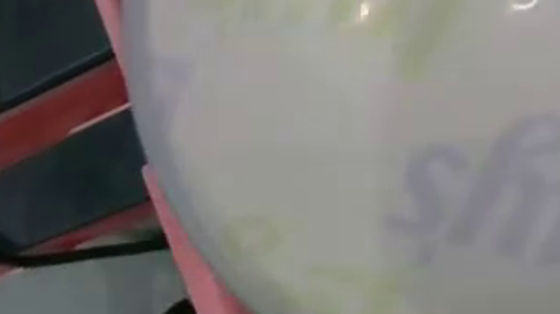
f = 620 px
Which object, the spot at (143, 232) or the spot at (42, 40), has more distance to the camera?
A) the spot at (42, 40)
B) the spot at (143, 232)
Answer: B
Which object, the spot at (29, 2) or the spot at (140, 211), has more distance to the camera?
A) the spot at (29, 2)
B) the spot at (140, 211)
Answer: B
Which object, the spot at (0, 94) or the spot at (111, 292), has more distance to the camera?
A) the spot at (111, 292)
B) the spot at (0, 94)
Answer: A
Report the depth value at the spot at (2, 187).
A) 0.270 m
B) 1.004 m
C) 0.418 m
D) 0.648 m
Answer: B
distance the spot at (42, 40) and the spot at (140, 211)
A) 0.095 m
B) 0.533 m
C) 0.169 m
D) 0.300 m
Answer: B
